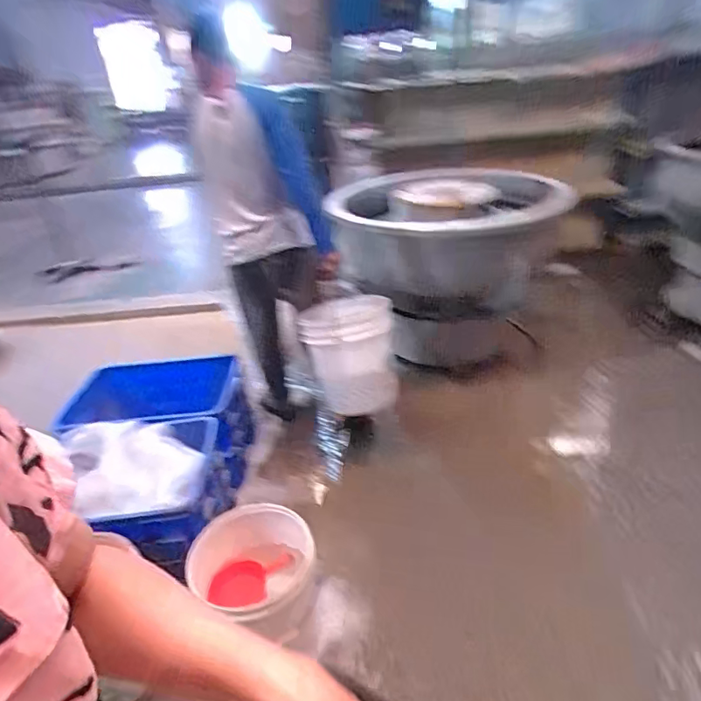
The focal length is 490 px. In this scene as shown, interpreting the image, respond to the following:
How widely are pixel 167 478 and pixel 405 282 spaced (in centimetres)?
115.1

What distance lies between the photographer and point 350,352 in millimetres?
1667

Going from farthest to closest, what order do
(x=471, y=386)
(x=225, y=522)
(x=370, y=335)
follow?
1. (x=471, y=386)
2. (x=370, y=335)
3. (x=225, y=522)

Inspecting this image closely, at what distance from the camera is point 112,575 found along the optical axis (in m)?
0.335

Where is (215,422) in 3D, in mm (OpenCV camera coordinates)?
(-446, 238, 1624)

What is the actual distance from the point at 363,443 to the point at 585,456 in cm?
89.9

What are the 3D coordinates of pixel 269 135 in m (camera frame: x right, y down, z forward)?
(-0.261, -0.696, 1.590)

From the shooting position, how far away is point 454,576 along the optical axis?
1.835 meters

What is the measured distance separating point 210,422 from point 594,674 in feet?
4.409

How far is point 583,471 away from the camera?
6.506 ft

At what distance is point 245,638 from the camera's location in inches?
12.34

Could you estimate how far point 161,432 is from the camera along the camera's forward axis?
1.615 meters

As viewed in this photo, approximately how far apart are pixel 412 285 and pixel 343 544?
1.057 meters

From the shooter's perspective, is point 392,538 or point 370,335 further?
point 392,538

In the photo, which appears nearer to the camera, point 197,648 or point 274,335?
point 197,648

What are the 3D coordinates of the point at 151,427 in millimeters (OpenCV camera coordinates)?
(-651, 253, 1613)

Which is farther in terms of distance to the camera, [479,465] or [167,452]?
[479,465]

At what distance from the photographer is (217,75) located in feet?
5.403

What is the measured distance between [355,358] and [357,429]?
451 mm

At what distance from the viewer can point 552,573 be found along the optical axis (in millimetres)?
1775

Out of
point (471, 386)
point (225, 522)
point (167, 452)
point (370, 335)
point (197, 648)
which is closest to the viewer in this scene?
point (197, 648)

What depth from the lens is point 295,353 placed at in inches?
79.42

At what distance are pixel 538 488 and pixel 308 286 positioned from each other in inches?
45.69
